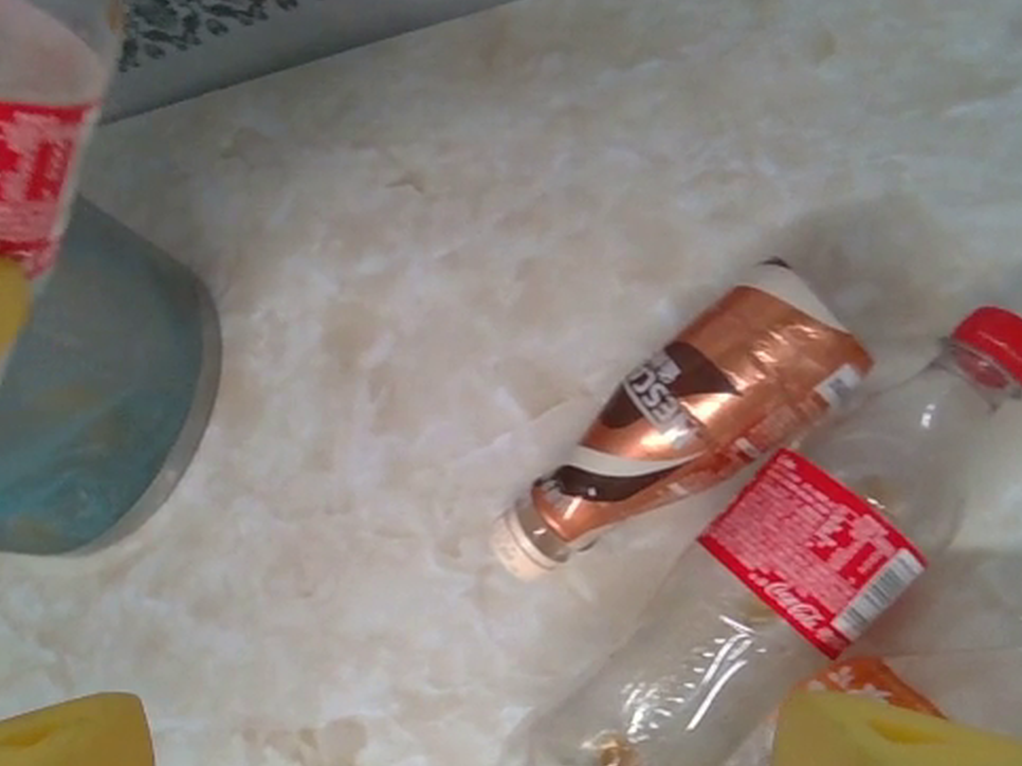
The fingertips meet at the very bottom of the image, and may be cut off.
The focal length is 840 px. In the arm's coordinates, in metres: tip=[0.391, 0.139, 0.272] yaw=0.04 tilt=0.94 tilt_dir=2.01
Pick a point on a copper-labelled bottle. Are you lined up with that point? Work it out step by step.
Copper-labelled bottle: at (712, 400)
Spot straight below the gripper: (797, 747)
Error right in the image: about -0.003 m
Error up in the image: about 0.117 m
Image right, in the arm's axes = (cos(yaw), sin(yaw)) = (cos(0.04), sin(0.04)) = (0.999, 0.040)
Image up, in the arm's axes = (-sin(yaw), cos(yaw)) = (-0.040, 0.999)
Move = error right * image right + error up * image up = -0.003 * (0.999, 0.040) + 0.117 * (-0.040, 0.999) = (-0.008, 0.117) m
Goal = tip + move = (0.391, 0.139) + (-0.008, 0.117) = (0.383, 0.256) m
Distance to move = sqrt((-0.008)^2 + 0.117^2) = 0.117 m
Lined up (within 0.02 m)? 0.117 >= 0.02, so no
